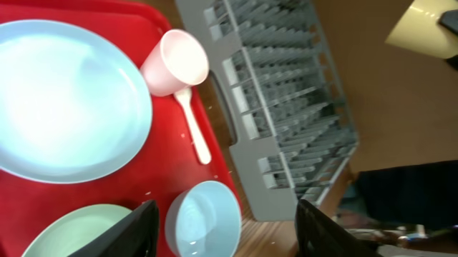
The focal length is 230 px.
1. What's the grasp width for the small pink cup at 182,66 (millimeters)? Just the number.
93
